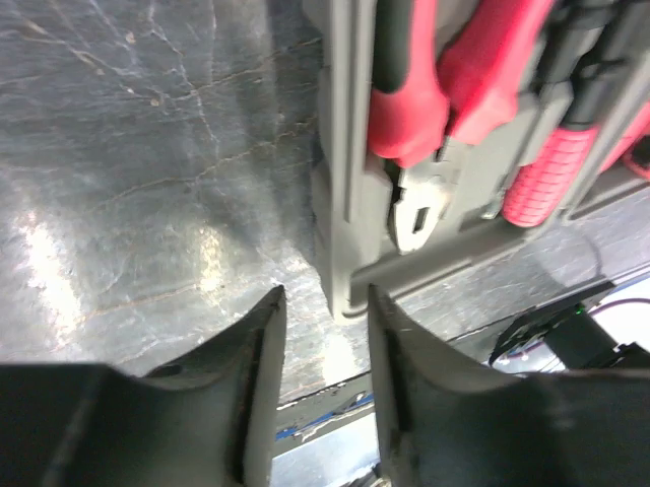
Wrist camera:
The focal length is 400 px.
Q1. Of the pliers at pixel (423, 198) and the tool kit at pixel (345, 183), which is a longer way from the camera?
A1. pliers

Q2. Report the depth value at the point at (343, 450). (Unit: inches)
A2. 19.9

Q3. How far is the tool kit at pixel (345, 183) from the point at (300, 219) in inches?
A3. 1.6

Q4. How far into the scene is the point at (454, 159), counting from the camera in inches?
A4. 5.1

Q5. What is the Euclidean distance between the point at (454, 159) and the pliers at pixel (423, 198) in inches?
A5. 0.7

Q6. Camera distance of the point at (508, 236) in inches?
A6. 7.7

